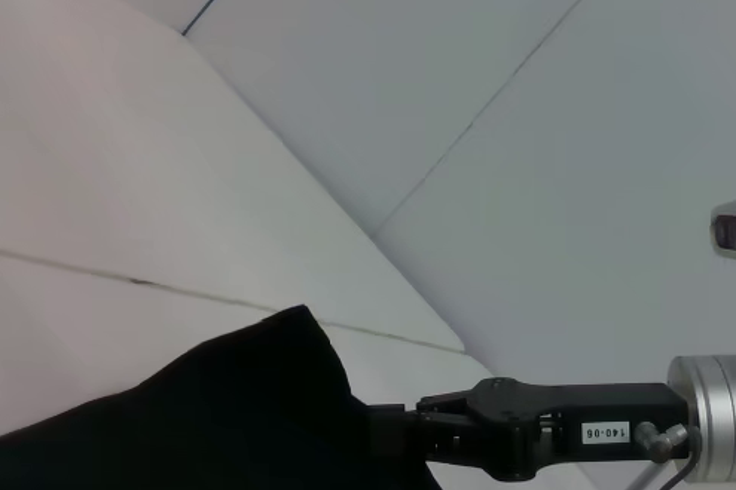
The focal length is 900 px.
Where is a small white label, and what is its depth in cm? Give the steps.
Location: (596, 432)
Endpoints: (582, 432), (629, 432)
Span in the image = 629 − 582 = 47 px
True span ≈ 2.3 cm
Depth = focal length × true span / span in the image = 900 × 2.3 / 47 = 44.0 cm
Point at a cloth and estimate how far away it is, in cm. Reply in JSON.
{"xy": [232, 455], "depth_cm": 40.1}
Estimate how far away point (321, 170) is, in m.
1.048
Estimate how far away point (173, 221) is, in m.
0.601
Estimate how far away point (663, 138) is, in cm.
91.1
